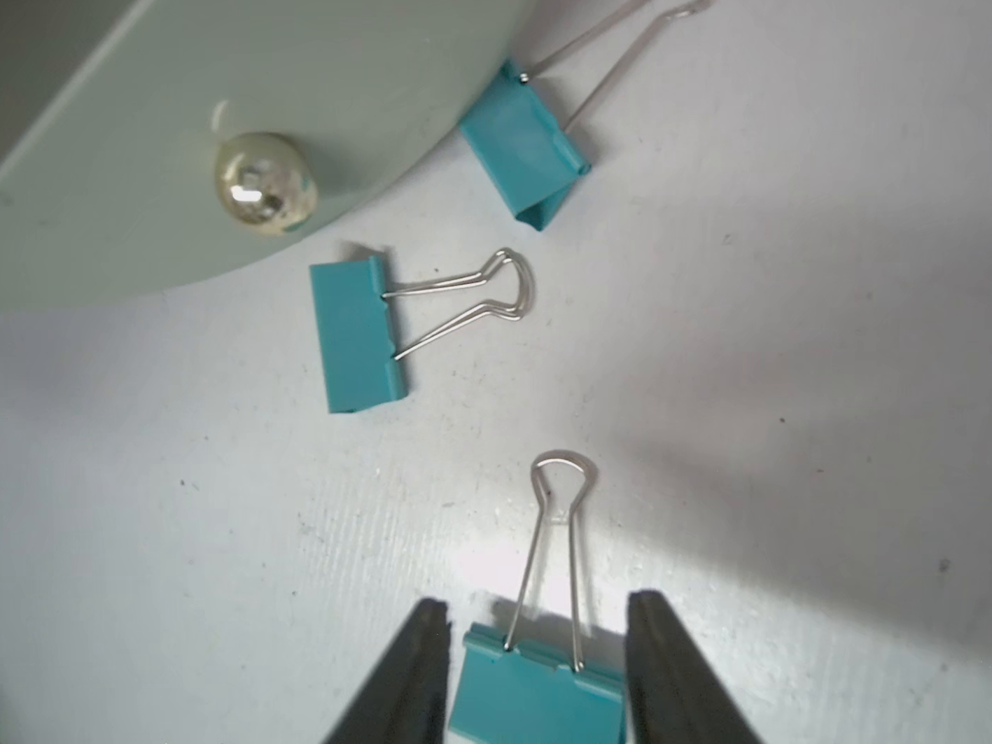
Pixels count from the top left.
To point directly at the teal clip seen at (536, 686), which way does the arm need to shift in the wrist camera view, upward or downward? Reply in plain English.
To point right at the teal clip seen at (536, 686), the image-frame shift for the gripper is down.
Is the teal clip seen at (536, 686) beyond where the jaws end up after a 0.8 cm advance along their pointing direction? (Y/N)
Y
